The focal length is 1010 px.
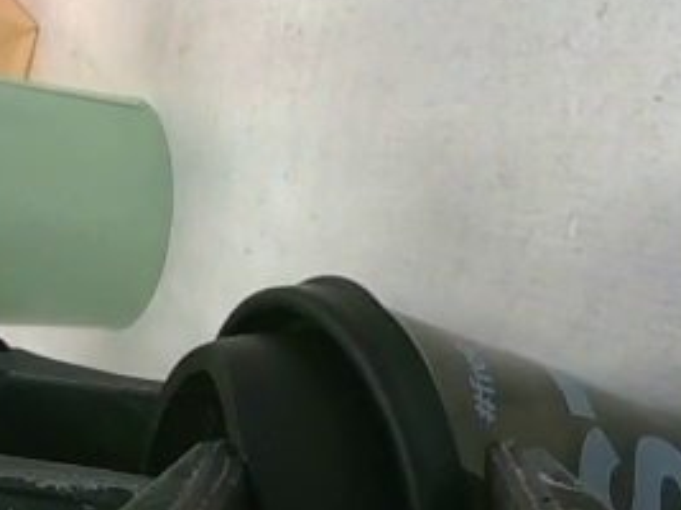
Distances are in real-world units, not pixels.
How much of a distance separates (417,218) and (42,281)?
0.588 ft

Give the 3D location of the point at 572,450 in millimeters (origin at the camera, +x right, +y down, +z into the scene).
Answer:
(38, 32, 160)

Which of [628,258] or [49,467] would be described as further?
[628,258]

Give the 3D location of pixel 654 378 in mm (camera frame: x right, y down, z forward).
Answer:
(70, 28, 221)

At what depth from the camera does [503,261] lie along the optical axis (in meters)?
0.262

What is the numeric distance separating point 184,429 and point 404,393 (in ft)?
0.163

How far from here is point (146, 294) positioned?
1.407ft

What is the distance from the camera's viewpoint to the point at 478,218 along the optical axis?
27.2cm

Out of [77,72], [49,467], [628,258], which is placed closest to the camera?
[49,467]

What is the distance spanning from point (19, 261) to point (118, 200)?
46 millimetres

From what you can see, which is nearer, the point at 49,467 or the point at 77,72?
the point at 49,467

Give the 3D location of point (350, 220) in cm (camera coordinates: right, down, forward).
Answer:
(0.3, -1.0, 31.8)

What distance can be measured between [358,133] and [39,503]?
0.178 meters

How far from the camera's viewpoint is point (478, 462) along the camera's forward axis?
0.141 meters

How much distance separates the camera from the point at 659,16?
22.8cm

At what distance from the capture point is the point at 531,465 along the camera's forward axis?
0.132m

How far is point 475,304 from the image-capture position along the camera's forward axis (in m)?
0.269

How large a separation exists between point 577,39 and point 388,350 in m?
0.132

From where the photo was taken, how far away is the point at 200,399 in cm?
16.5

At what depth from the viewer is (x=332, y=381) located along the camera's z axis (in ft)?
0.483

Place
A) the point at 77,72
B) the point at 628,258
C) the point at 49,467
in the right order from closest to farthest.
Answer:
the point at 49,467, the point at 628,258, the point at 77,72

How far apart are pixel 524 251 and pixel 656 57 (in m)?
0.058
